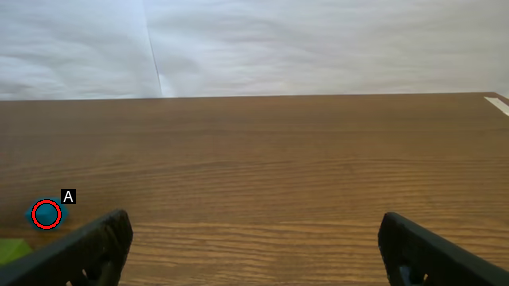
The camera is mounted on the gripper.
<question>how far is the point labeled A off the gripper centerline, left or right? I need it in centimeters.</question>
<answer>left by 24.3</answer>
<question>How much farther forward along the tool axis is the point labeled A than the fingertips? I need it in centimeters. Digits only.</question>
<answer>14.8</answer>
